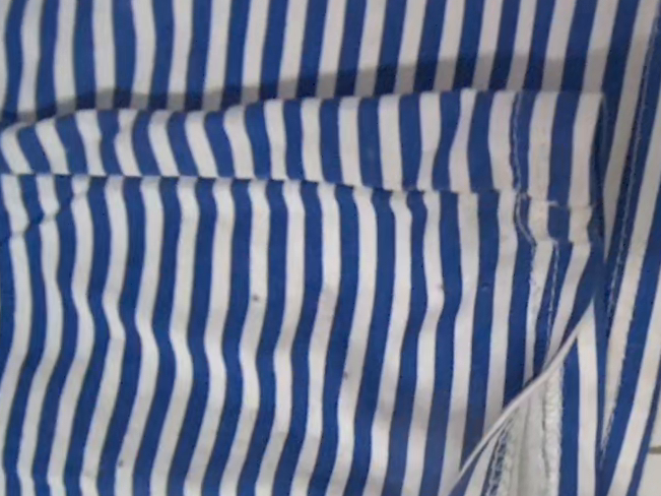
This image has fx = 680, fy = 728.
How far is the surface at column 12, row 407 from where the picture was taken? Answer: Estimated at 0.218 meters.
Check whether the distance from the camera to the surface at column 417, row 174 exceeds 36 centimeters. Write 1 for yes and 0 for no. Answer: 0
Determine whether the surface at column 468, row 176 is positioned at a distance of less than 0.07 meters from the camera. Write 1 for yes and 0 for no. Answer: 0
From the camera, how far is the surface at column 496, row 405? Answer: Close to 0.170 meters.
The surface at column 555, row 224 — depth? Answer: Close to 0.161 meters.
